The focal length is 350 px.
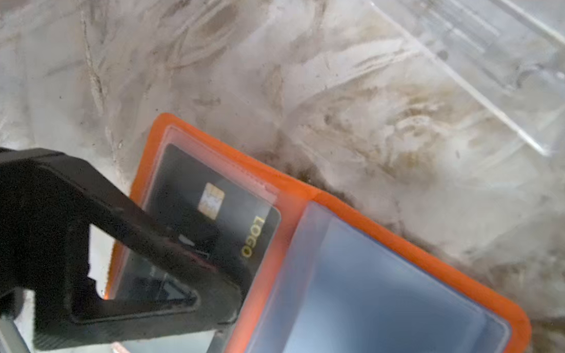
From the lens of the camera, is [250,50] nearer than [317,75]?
No

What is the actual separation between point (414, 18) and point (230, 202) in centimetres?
8.8

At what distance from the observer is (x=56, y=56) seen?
0.868 feet

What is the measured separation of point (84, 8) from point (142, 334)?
0.710ft

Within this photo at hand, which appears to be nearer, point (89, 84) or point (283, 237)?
point (283, 237)

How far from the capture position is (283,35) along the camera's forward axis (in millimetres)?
149

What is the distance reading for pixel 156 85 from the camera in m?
0.196

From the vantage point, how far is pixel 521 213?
93mm

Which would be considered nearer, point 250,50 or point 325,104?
point 325,104

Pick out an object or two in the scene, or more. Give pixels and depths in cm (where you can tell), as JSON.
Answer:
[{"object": "clear acrylic stand", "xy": [486, 17]}, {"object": "bluish clear sleeve", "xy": [380, 311]}, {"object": "black card", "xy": [194, 209], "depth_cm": 13.3}]

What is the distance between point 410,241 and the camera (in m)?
0.110

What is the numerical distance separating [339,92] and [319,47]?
0.067 feet

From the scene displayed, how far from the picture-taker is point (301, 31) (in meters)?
0.144

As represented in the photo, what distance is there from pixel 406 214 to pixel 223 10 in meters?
0.125

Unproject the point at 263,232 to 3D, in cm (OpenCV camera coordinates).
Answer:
(-0.6, 1.9, 12.3)

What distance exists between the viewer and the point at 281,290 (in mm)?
123

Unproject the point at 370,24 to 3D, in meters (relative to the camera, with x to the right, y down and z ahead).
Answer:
(0.033, -0.051, 0.127)

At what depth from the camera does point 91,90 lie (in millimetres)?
233
